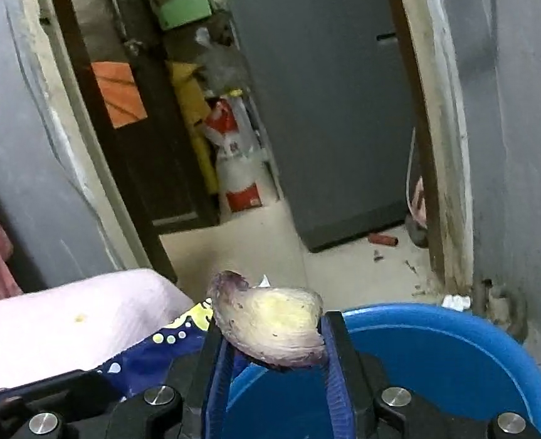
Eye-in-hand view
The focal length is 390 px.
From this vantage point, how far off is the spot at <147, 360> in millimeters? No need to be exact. 165mm
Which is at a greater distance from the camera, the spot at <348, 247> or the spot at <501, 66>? The spot at <348, 247>
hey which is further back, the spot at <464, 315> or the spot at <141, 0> The spot at <141, 0>
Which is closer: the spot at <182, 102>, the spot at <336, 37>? The spot at <336, 37>
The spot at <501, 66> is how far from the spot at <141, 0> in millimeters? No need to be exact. 1337mm
